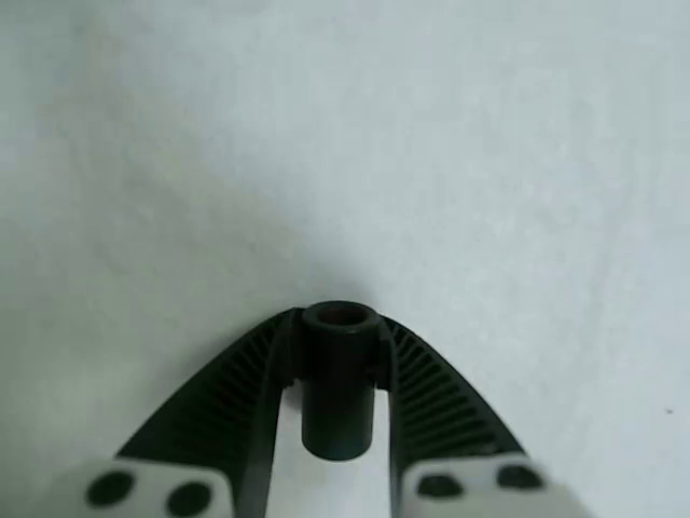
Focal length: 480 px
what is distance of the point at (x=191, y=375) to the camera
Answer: Looks like 0.128 m.
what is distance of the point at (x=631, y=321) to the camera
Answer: Looks like 0.131 m.
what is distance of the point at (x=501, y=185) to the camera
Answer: Looks like 0.125 m.
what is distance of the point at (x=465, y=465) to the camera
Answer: Looks like 0.078 m.
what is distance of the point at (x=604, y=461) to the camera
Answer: Looks like 0.135 m.
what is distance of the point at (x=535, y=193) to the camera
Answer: Looks like 0.126 m.
